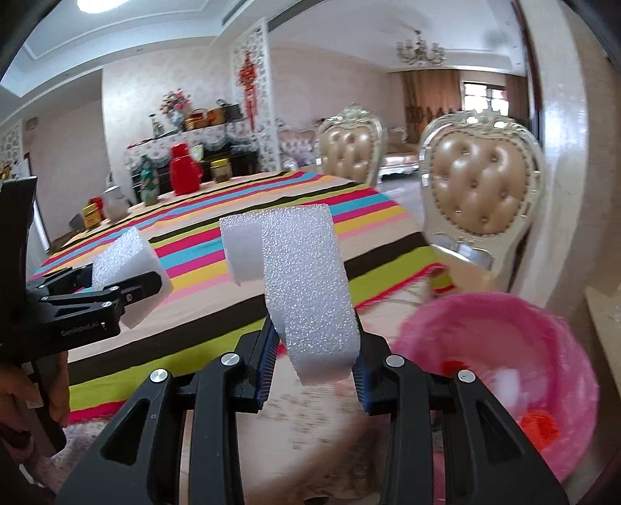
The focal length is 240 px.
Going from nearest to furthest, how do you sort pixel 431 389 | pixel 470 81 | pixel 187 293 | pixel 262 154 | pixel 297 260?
pixel 431 389, pixel 297 260, pixel 187 293, pixel 262 154, pixel 470 81

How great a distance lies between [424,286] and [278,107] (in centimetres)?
372.6

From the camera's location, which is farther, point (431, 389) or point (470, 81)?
point (470, 81)

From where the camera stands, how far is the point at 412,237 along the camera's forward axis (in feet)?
1.291

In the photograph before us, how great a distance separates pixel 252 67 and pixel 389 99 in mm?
3719

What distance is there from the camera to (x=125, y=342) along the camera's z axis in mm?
214

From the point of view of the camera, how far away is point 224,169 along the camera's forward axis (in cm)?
101.8

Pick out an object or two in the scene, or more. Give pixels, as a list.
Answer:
- bin (501, 373)

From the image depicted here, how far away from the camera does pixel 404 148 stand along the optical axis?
454.1cm

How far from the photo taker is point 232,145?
8.561ft

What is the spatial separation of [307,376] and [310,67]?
4439 mm

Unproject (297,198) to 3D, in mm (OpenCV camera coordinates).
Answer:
(-45, -164, 663)

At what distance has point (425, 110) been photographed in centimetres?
421.6

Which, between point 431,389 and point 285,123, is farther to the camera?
point 285,123

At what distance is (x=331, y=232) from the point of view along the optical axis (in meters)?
0.113

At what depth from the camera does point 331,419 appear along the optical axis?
0.489 ft

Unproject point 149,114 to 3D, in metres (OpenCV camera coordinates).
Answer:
(-1.979, -1.725, 1.995)

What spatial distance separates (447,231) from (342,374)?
3.170ft
